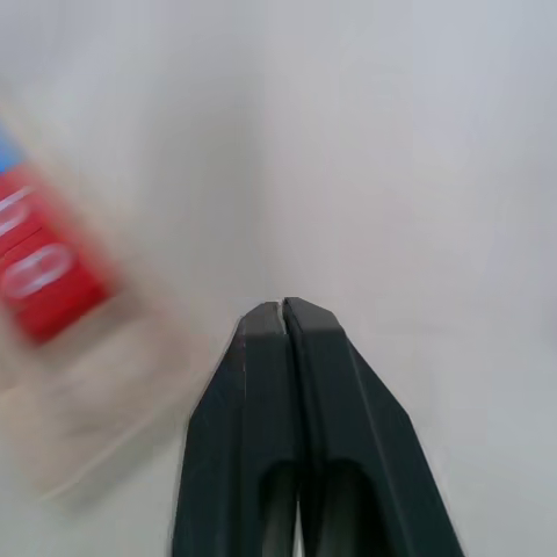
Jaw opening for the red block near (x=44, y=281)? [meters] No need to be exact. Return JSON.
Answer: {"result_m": 0.03}
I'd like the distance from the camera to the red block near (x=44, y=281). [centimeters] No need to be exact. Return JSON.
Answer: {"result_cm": 16}
